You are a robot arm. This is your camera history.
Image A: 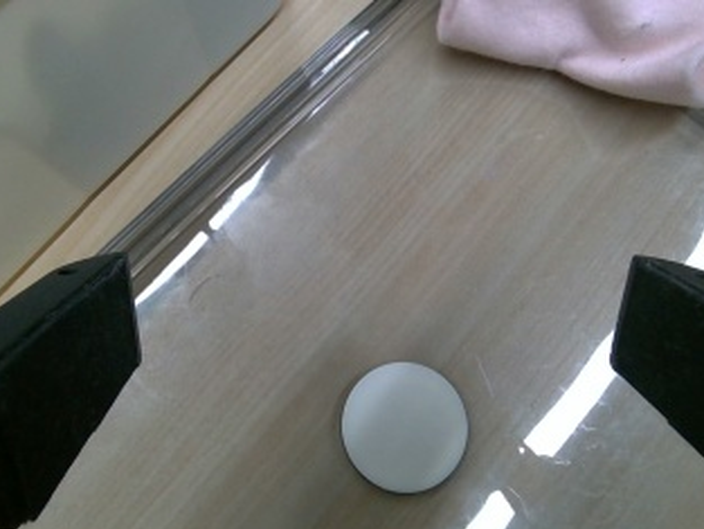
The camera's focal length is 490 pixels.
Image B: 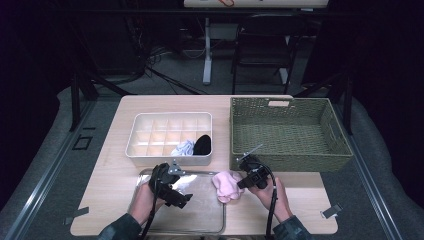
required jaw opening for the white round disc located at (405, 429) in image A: 0.036 m
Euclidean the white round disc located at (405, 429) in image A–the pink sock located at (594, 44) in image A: 0.146 m
